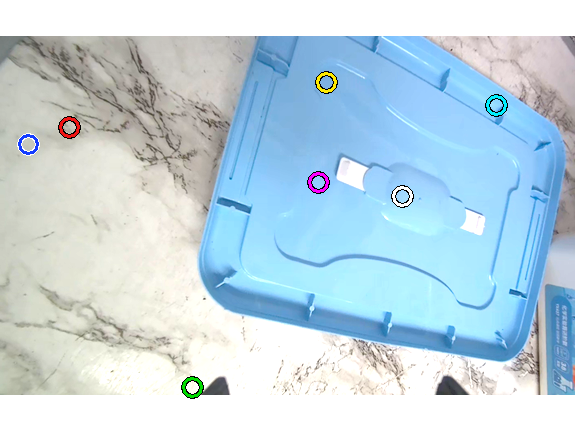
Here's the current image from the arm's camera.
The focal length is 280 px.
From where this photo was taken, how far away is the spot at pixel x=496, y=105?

10.3 inches.

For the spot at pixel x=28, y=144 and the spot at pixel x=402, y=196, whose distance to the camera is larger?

The spot at pixel x=402, y=196 is further away.

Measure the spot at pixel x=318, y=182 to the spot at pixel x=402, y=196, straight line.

Somewhere around 3.1 inches.

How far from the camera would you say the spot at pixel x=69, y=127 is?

It's about 8.1 inches away.

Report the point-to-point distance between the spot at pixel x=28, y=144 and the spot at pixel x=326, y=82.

Around 7.9 inches, point to point.

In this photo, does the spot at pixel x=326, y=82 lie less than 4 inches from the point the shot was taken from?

No.

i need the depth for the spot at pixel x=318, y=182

Somewhere near 8.9 inches.

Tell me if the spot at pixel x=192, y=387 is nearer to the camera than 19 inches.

Yes.

